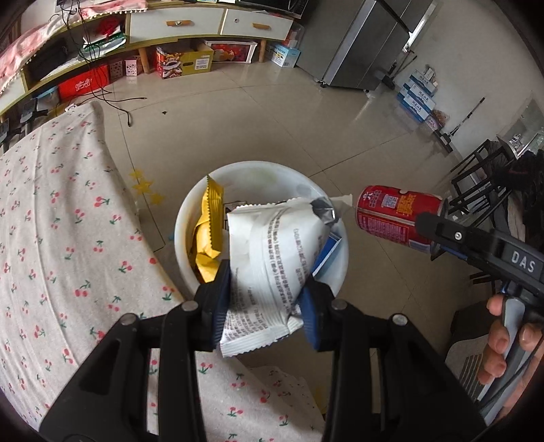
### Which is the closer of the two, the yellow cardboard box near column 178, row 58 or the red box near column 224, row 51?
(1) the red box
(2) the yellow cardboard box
(2) the yellow cardboard box

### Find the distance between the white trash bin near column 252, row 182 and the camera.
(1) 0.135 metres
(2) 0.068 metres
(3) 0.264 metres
(3) 0.264 metres

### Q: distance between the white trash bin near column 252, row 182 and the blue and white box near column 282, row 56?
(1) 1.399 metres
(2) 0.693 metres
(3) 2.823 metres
(1) 1.399 metres

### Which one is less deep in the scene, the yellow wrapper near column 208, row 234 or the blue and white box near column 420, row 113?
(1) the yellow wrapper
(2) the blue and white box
(1) the yellow wrapper

